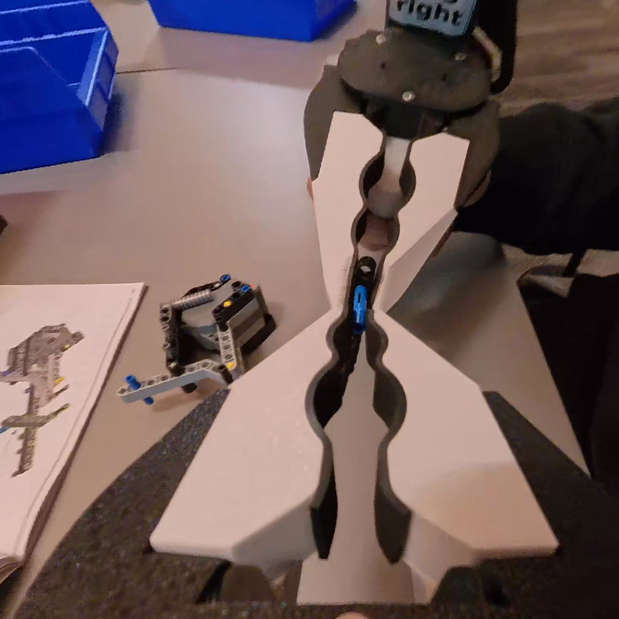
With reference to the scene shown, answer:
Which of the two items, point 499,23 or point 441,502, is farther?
point 499,23

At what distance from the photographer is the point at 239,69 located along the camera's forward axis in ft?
1.968

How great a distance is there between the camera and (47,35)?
0.569 m

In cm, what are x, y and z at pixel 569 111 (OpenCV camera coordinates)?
(17.9, -13.2, 28.2)

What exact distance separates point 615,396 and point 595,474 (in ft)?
0.147

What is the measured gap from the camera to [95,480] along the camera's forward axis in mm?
246

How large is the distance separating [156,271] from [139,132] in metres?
0.233

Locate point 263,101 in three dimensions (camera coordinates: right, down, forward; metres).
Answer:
(-0.049, -0.240, 0.533)

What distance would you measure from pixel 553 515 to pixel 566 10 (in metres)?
3.487

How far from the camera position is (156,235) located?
1.270ft

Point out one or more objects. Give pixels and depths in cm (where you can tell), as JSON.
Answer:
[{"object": "tabletop", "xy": [203, 161], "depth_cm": 45.8}, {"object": "blue pin", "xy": [360, 302]}]

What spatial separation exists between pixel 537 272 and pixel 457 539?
3.938 ft

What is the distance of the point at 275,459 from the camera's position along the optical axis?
0.254 ft

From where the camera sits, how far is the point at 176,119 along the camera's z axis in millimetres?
525

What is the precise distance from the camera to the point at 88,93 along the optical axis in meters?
0.461

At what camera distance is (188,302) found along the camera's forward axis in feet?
0.906
